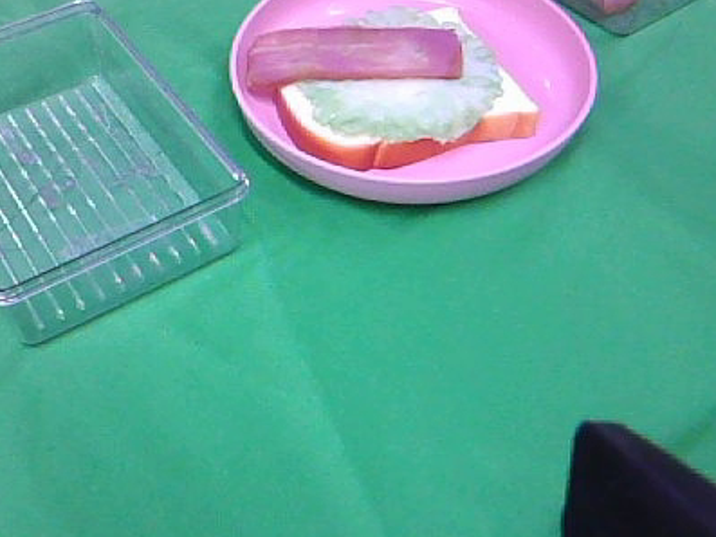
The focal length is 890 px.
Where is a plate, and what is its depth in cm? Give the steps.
Location: (534, 38)
Edges: (231, 78), (596, 78)
Span in pixels = 596 - 231 = 365 px
Physical span ≈ 20.7 cm
Depth = focal length · physical span / span in pixels = 890 · 20.7 / 365 = 50.5 cm
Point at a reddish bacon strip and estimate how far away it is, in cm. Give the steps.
Location: (285, 56)
Edges: (248, 61), (460, 48)
Span in pixels = √((460 - 248)² + (61 - 48)²) = 212 px
Physical span ≈ 12.5 cm
Depth = focal length · physical span / span in pixels = 890 · 12.5 / 212 = 52.5 cm
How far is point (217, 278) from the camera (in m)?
0.457
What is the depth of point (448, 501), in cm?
37.7
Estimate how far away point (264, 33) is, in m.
0.551
